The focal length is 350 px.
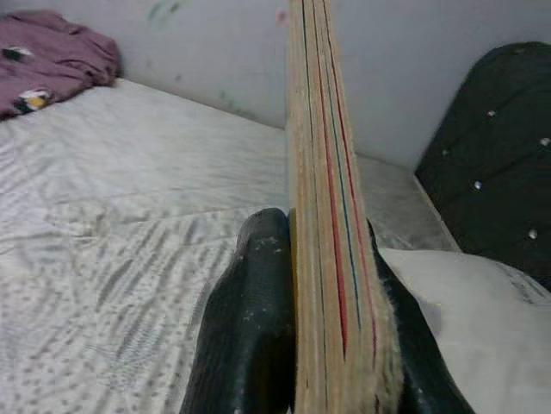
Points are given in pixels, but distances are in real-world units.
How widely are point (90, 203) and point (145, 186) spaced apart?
13.0cm

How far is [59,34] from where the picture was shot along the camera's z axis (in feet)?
4.025

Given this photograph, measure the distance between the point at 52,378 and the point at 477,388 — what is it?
52.0 cm

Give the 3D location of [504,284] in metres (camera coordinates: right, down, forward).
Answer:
(0.381, 0.129, 0.584)

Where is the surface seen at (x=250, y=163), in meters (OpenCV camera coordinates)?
(-0.084, -0.130, 1.047)

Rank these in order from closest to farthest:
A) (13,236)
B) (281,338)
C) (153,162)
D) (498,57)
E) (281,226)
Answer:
(281,338) < (281,226) < (13,236) < (153,162) < (498,57)

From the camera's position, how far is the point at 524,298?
1.817ft

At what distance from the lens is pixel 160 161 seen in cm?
90.5

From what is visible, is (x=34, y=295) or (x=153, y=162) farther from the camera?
(x=153, y=162)

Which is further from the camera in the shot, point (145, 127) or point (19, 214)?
point (145, 127)

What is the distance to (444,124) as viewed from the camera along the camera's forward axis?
4.200 feet

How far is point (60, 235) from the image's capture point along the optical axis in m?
0.601

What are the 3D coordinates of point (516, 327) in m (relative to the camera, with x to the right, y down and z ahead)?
(0.340, 0.172, 0.498)

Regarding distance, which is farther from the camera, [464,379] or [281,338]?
[464,379]

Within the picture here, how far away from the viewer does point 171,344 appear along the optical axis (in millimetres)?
493

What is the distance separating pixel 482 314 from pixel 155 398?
0.473 metres

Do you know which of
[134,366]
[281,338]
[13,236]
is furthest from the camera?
[13,236]

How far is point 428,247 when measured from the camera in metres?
0.937

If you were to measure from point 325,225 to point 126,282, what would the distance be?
0.563 meters

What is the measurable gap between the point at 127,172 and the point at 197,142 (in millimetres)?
286

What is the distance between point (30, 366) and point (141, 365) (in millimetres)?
124

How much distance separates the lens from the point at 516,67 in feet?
3.233

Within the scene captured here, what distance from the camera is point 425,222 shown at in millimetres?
1062
